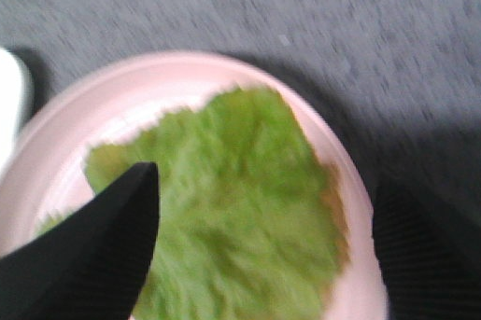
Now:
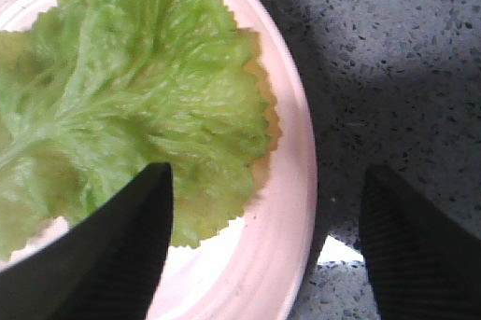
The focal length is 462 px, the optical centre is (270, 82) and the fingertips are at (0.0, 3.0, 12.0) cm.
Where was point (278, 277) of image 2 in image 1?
out of view
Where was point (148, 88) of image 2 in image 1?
[230, 205]
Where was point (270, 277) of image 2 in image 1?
out of view
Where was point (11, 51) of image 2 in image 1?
[112, 161]
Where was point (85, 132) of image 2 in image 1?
[171, 240]
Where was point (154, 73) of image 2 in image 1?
[237, 192]
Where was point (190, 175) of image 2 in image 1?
[260, 294]
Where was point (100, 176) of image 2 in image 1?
[178, 284]
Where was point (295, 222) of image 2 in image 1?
out of view
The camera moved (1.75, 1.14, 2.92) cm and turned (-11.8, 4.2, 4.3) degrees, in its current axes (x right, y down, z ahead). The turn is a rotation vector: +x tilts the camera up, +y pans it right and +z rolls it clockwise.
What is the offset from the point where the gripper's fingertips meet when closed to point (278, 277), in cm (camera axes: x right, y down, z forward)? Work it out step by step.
Same point in image 1: out of view, so can't triangulate
Depth by eye ≈ 16.5 cm
Right of the camera = (x − centre x) × depth ÷ focal length = (278 − 270) × 16.5 ÷ 462 = 0.3 cm
Down from the camera = (y − centre y) × depth ÷ focal length = (277 − 82) × 16.5 ÷ 462 = 7.0 cm
From the fingertips = (right, down, depth) − fingertips = (0.3, 7.0, 16.5) − (0.0, 3.0, 12.0) = (0.3, 4.0, 4.5) cm
If I closed now, would that point be between the fingertips? no
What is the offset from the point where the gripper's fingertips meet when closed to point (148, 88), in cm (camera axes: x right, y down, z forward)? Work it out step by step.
Same point in image 1: (230, 205)
Lens distortion: small
With the camera's turn undone = (230, 205) rotated by (11.8, -4.2, -4.3) degrees = (203, 112)
Parallax in x = 203 − 148 = 55 px
Pixels from centre = 203 − 270 = -67 px
Depth = (focal length × move right − pixels from centre × move ahead) ÷ parallax = (462 × 1.75 − (-67) × 2.92) ÷ 55 = (808.5 − (-195.64)) ÷ 55 = 1004.14 ÷ 55 = 18.3 cm
Right of the camera = (x − centre x) × depth ÷ focal length = (148 − 270) × 18.3 ÷ 462 = -4.8 cm
Down from the camera = (y − centre y) × depth ÷ focal length = (88 − 82) × 18.3 ÷ 462 = 0.2 cm
From the fingertips = (right, down, depth) − fingertips = (-4.8, 0.2, 18.3) − (0.0, 3.0, 12.0) = (-4.8, -2.8, 6.3) cm
If I closed now, would that point be between the fingertips? no
